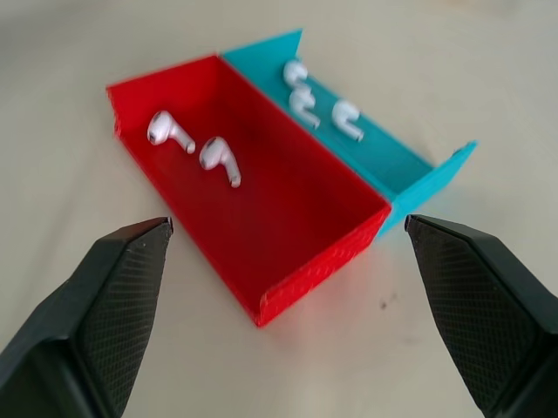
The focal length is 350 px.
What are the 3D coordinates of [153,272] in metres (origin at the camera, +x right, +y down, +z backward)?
(-0.030, 0.016, -0.087)

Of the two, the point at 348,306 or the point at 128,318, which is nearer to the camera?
the point at 128,318

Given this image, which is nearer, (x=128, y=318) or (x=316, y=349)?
(x=128, y=318)

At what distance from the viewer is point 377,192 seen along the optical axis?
16.3cm

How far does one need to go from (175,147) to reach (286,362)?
0.144 metres

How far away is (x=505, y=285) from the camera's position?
2.50 inches

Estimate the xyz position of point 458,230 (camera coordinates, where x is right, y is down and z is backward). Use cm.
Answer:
(4.4, 0.6, -8.2)

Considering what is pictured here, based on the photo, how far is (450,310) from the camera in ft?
0.261

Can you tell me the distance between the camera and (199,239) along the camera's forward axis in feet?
0.564

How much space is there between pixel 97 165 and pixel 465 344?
19.9cm

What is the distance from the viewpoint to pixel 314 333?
0.148 meters

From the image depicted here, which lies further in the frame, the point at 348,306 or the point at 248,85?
the point at 248,85

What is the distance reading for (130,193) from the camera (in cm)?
18.9

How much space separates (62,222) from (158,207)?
47mm

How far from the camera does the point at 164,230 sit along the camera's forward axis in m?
0.098

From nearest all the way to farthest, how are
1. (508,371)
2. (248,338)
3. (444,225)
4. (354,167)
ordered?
(508,371) < (444,225) < (248,338) < (354,167)

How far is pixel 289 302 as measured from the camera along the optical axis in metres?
0.151

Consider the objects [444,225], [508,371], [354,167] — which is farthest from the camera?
[354,167]

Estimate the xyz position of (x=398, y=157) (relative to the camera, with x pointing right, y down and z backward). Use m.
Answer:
(0.082, -0.033, -0.225)

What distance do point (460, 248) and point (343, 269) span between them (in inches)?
3.72

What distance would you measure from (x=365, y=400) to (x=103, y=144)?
0.196 meters

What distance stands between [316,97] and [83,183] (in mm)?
169

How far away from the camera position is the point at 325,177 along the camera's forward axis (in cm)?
19.0
